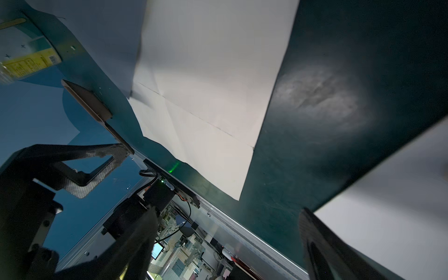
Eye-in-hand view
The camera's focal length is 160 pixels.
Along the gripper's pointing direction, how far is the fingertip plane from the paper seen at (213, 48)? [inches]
1.3 in.
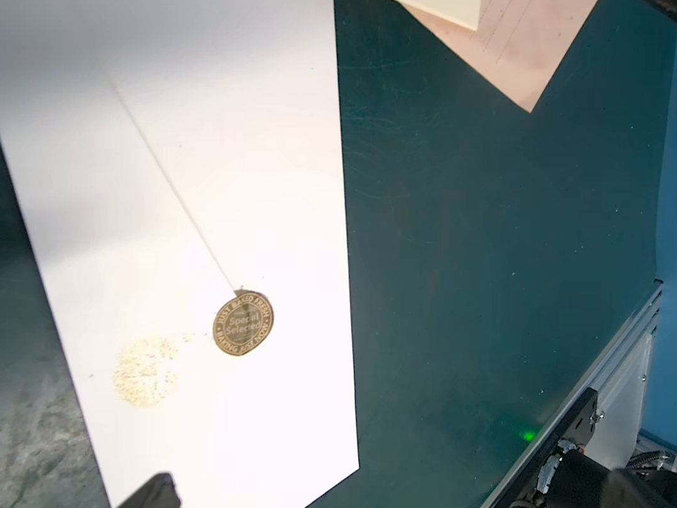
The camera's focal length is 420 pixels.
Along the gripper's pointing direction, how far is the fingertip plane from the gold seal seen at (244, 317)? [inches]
3.0 in.
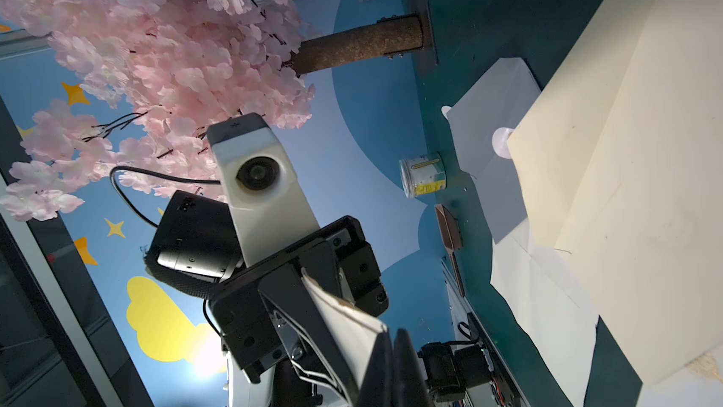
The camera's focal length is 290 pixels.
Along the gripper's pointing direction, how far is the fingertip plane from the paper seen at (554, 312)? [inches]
6.1 in.
